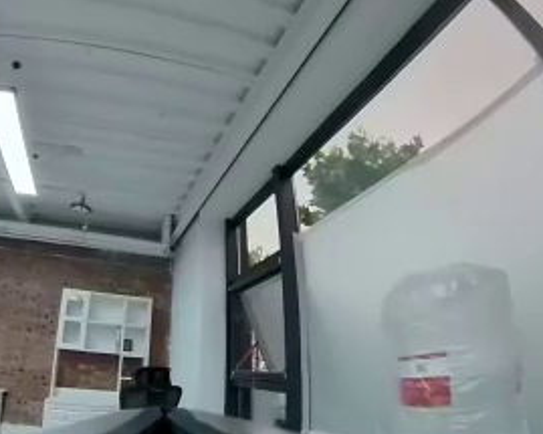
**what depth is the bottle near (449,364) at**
About 50.8 centimetres.

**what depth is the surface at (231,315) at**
About 257.6 centimetres.

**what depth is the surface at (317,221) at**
About 197.9 centimetres.

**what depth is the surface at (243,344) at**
About 248.2 centimetres.

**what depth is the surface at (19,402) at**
About 202.1 centimetres.

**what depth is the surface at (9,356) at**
About 216.0 centimetres.

